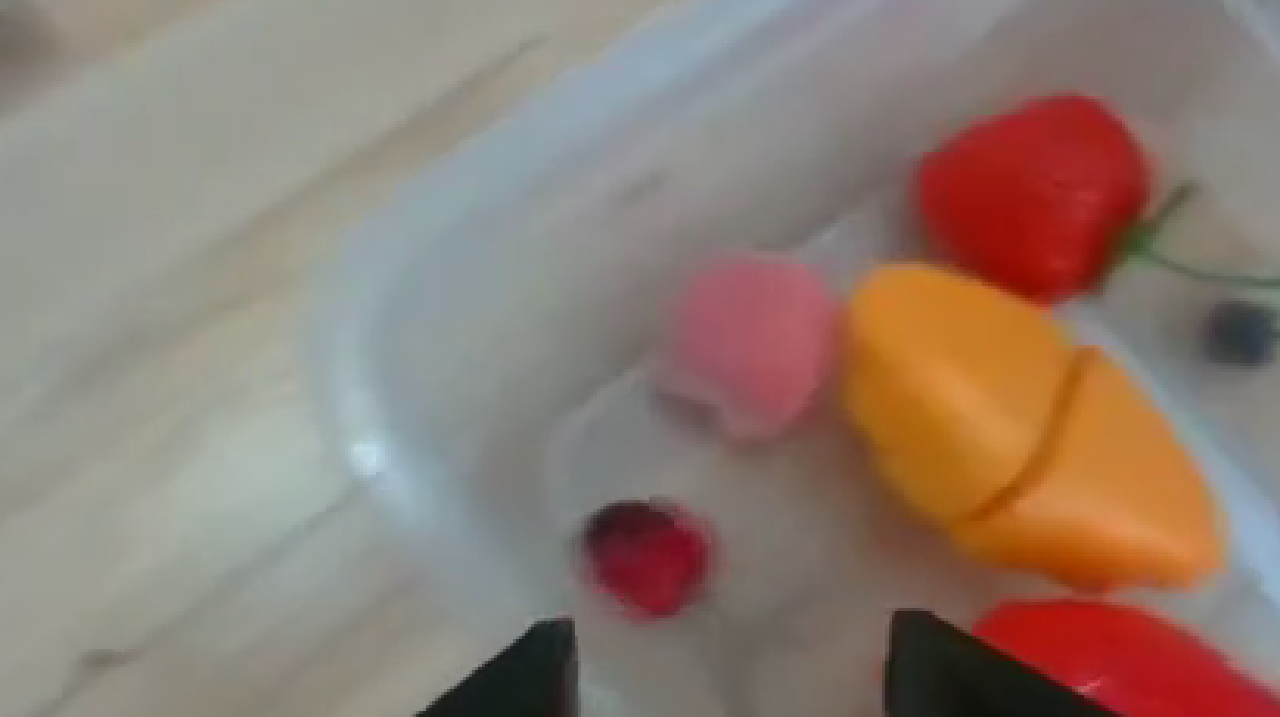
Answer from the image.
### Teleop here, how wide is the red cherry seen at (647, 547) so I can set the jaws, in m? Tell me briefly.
About 0.022 metres.

